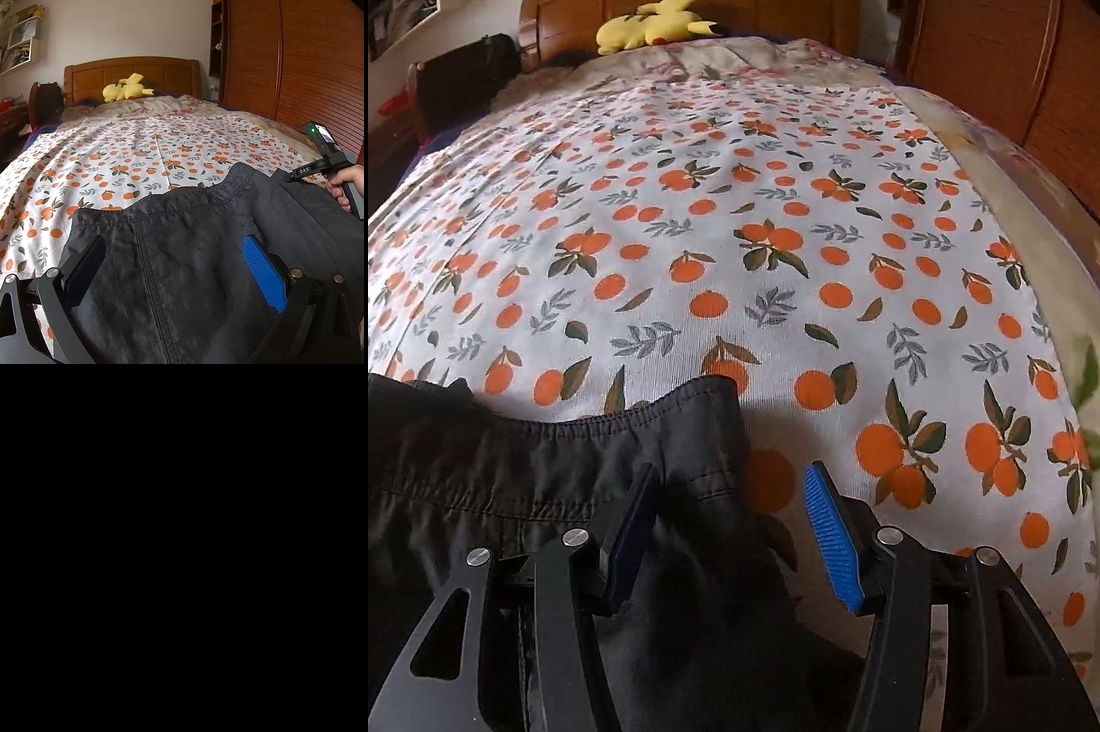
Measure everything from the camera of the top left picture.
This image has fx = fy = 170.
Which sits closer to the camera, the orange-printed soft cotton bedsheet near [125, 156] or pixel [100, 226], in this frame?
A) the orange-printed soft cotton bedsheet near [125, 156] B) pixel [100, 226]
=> B
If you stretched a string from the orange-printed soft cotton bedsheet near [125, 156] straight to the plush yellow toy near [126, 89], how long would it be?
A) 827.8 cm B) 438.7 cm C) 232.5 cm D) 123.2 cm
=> D
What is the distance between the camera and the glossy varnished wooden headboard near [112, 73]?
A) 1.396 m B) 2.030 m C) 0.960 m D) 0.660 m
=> A
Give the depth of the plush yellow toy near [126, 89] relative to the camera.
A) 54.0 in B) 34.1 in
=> A
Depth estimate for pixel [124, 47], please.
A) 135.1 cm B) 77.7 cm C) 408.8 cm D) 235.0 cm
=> A
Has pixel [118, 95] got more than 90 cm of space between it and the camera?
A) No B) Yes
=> B
